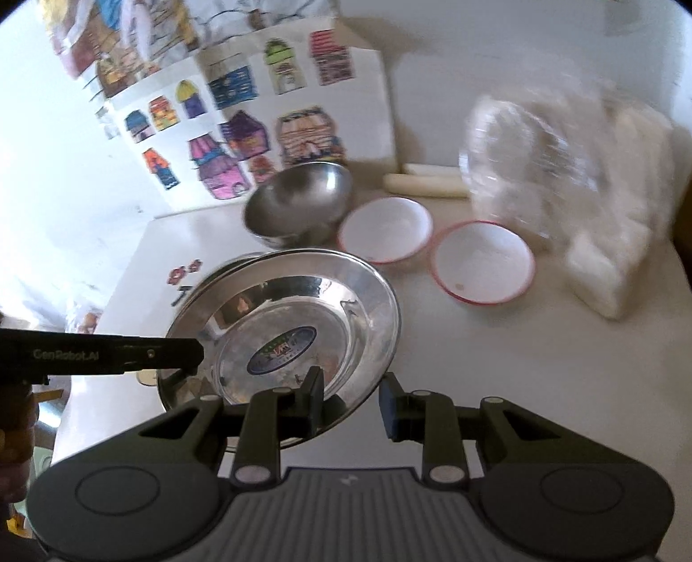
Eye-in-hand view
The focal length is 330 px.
I'm trying to figure out if the surface at (x=398, y=404) or the surface at (x=175, y=259) is closer to the camera. Which? Reply in plain English.
Answer:
The surface at (x=398, y=404), by the look of it.
The surface at (x=175, y=259) and the surface at (x=475, y=359): distance (mm)? No need to be exact. Reply in plain English.
Answer:
About 404 mm.
How far off is the surface at (x=290, y=205) from whoever took this picture (mm)? No need to be exact. Reply in plain English.
Answer:
Somewhere near 366 mm.
